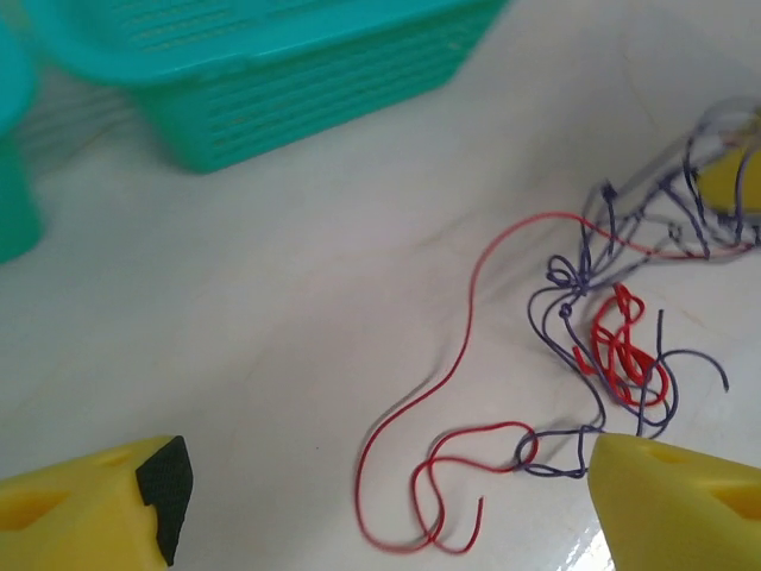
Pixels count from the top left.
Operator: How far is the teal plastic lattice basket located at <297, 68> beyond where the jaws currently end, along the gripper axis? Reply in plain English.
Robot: Measured along the approach axis, the fingertips are short of the teal plastic lattice basket located at <297, 68> by 16.3 centimeters.
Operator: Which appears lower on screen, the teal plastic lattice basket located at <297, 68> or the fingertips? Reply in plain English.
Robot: In the picture, the fingertips appear lower than the teal plastic lattice basket located at <297, 68>.
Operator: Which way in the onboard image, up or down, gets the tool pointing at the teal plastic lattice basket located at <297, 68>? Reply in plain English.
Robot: In my own camera frame, to point at the teal plastic lattice basket located at <297, 68> I have to go up.
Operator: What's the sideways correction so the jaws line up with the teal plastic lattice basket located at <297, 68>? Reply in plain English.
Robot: The TCP must translate sideways to align with the teal plastic lattice basket located at <297, 68>, by 4.0 centimeters to the left.
